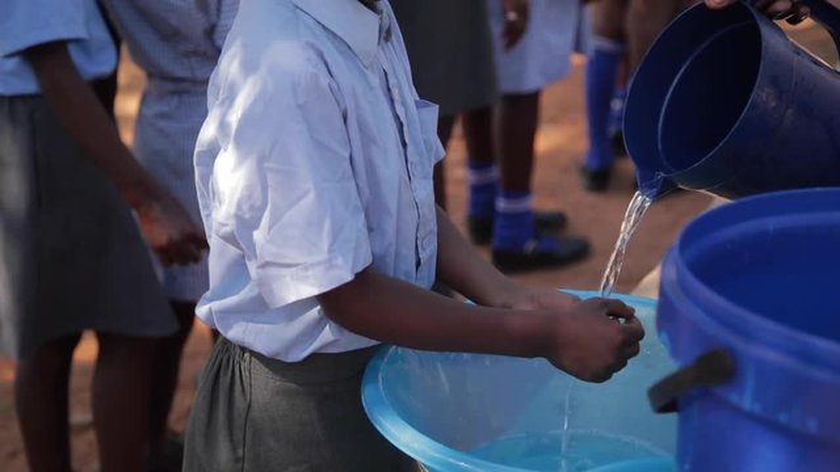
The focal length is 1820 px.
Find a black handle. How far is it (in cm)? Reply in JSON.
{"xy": [691, 379], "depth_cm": 131.1}
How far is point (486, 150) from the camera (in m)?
3.861
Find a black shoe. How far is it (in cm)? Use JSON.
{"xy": [541, 257], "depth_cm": 383.0}
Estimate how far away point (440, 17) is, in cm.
308.2
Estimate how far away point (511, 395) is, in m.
1.889
